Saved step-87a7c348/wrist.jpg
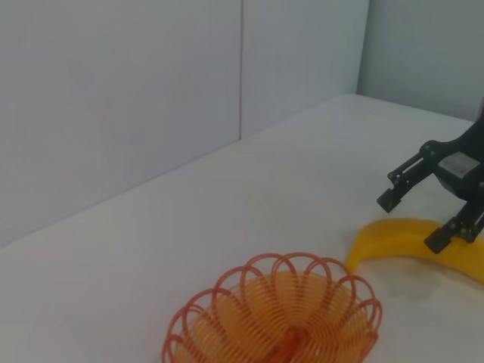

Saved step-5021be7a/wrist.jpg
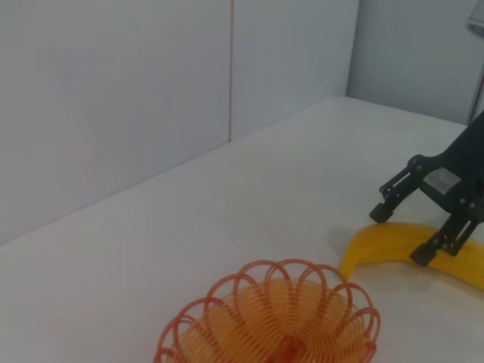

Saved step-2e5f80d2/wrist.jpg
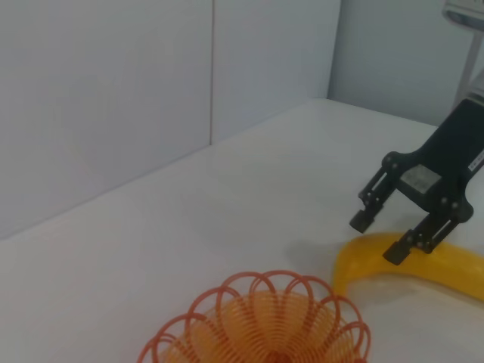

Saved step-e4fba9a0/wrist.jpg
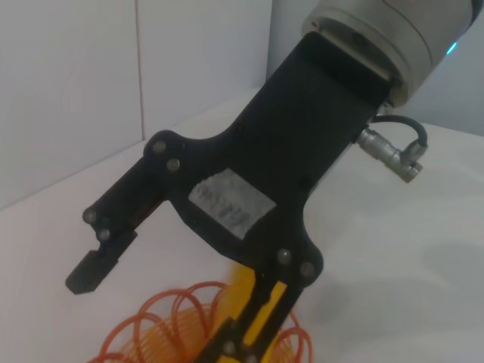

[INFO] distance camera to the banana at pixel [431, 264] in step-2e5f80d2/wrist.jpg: 43.7 cm
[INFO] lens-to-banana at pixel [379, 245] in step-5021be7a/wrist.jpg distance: 46.0 cm
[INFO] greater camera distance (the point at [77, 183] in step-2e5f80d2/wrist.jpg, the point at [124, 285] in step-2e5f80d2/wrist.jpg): the point at [77, 183] in step-2e5f80d2/wrist.jpg
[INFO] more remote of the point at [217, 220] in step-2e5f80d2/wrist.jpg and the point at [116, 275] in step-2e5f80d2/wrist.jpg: the point at [217, 220] in step-2e5f80d2/wrist.jpg
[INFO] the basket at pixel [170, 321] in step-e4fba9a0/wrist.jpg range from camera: 31.7 cm
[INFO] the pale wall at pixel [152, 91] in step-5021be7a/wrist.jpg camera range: 56.2 cm
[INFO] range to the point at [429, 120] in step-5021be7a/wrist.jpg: 84.0 cm
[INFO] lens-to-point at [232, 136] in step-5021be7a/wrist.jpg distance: 72.4 cm
